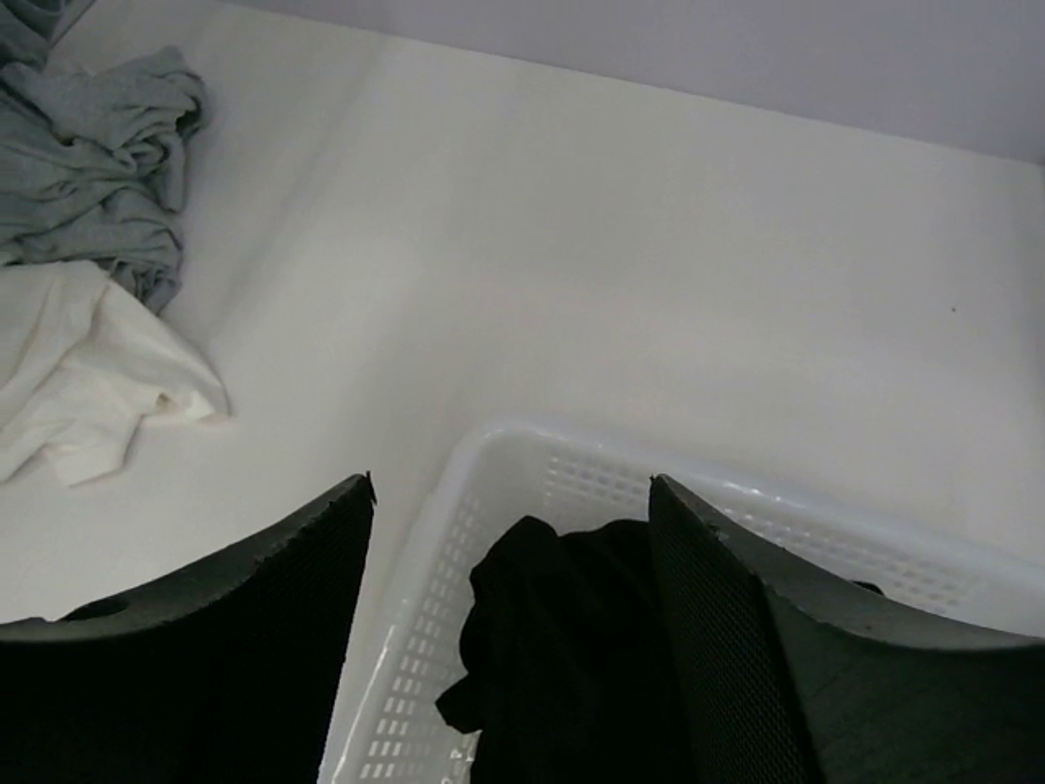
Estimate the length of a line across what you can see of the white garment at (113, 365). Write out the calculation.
Real size ≈ 14.6 cm
Edges: (113, 283), (113, 471)
Apparent size = 471 - 283 = 188 px
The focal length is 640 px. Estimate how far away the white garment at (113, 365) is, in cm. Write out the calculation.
Depth = focal length · real size / apparent size = 640 · 14.6 / 188 = 49.7 cm
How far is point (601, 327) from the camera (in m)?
0.515
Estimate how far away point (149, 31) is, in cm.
67.4
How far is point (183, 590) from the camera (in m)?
0.081
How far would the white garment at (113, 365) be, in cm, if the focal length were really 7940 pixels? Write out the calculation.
Depth = focal length · real size / apparent size = 7940 · 14.6 / 188 = 616.6 cm
